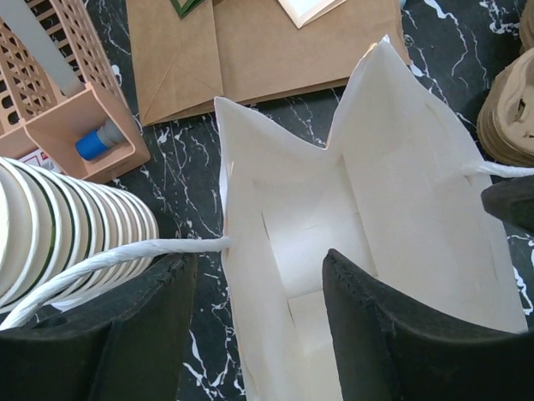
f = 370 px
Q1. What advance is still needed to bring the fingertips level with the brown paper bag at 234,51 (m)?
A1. 0.315 m.

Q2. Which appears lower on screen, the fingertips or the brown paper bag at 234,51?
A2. The fingertips.

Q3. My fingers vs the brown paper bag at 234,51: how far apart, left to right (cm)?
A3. 3.1 cm left.

